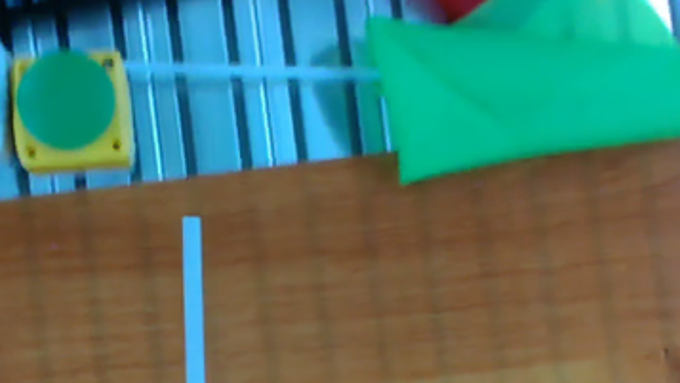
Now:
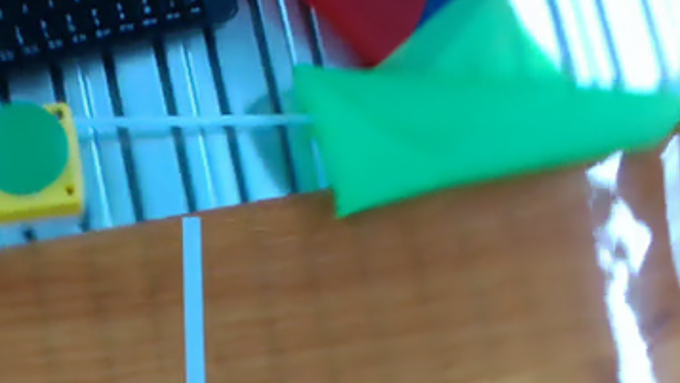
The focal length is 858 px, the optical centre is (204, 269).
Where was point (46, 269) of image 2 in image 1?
[96, 218]
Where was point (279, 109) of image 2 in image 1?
[348, 61]
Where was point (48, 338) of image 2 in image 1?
[94, 288]
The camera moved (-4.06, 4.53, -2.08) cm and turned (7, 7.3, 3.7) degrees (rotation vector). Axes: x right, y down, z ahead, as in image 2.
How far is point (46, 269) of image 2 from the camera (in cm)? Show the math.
In image 1: (96, 218)
Lens distortion: small
Corrected for the turn = (96, 218) rotated by (-7, -7.3, -3.7) degrees = (-17, 334)
Shift in y = 334 − 269 = 65 px
Pixels from centre = 334 − 269 = 65 px
Depth = (focal length × move down − pixels from centre × move ahead) ÷ shift = (858 × 4.53 − 65 × (-2.08)) ÷ 65 = (3886.74 − (-135.2)) ÷ 65 = 4021.94 ÷ 65 = 61.9 cm
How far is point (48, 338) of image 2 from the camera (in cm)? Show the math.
In image 1: (94, 288)
Lens distortion: small
Corrected for the turn = (94, 288) rotated by (-7, -7.3, -3.7) degrees = (-17, 407)
Shift in y = 407 − 338 = 69 px
Pixels from centre = 407 − 269 = 138 px
Depth = (focal length × move down − pixels from centre × move ahead) ÷ shift = (858 × 4.53 − 138 × (-2.08)) ÷ 69 = (3886.74 − (-287.04)) ÷ 69 = 4173.78 ÷ 69 = 60.5 cm
